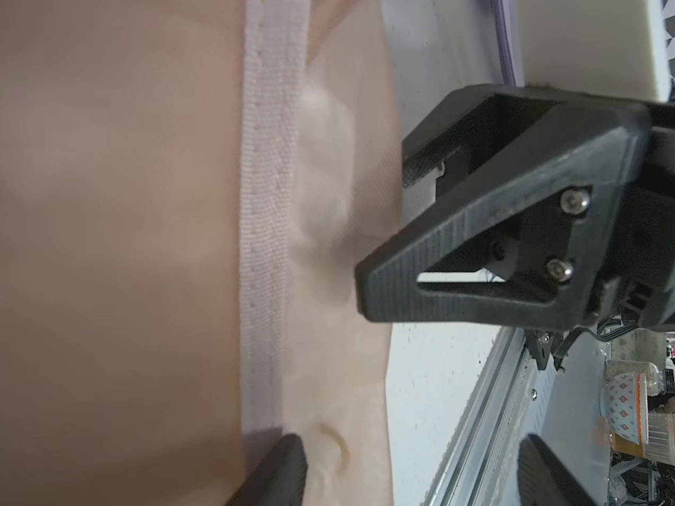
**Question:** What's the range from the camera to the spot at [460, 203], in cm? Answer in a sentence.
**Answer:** The spot at [460, 203] appears at a camera distance of 8.6 centimetres.

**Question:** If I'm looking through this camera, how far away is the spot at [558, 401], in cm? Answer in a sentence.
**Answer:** In this image, the depth of the spot at [558, 401] is roughly 36.6 centimetres.

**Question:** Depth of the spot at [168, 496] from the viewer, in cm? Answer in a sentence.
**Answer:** The camera is separated from the spot at [168, 496] by 9.9 centimetres.

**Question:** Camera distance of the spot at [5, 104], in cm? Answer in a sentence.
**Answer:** Seen from the camera, the spot at [5, 104] lies at a depth of 6.6 centimetres.

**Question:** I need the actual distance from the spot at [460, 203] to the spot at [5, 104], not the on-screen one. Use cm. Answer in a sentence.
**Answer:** The spot at [460, 203] and the spot at [5, 104] are 8.9 centimetres apart.

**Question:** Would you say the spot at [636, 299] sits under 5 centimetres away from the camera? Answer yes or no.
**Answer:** No

